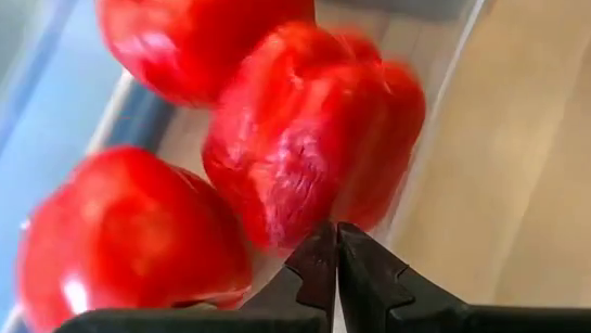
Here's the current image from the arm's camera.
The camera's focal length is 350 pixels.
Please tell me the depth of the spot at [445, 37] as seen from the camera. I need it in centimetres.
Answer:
17
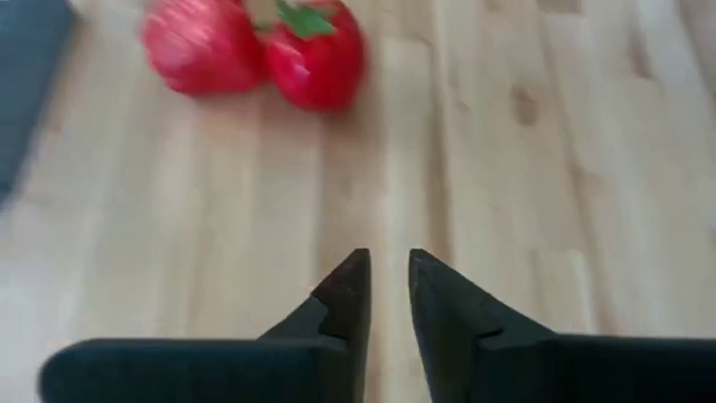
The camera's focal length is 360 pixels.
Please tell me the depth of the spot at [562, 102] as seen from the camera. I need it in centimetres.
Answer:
28
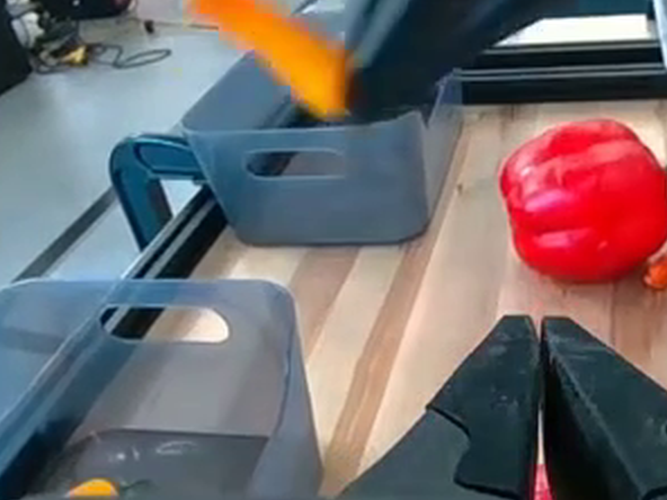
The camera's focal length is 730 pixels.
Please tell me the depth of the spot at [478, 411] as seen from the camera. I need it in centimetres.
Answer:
7
